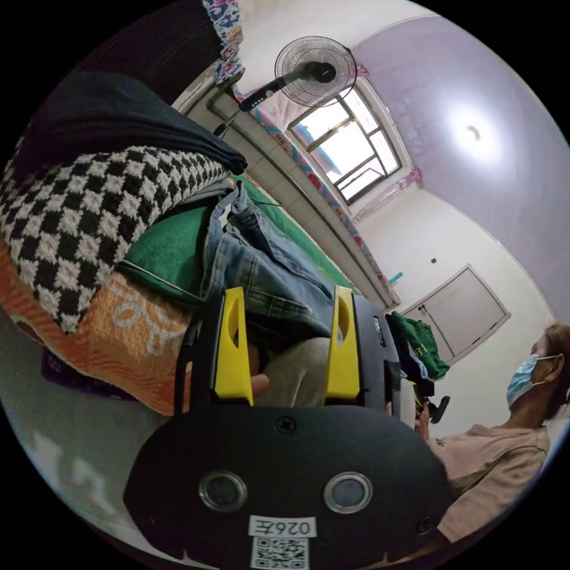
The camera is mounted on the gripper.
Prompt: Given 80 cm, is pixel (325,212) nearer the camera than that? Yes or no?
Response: No

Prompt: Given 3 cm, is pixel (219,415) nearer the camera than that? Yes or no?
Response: No

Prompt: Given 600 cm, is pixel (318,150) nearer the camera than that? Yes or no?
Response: Yes

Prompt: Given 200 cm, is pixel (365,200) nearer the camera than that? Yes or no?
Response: No

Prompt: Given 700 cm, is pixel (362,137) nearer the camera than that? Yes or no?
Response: Yes

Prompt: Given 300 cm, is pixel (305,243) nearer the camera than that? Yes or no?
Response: Yes

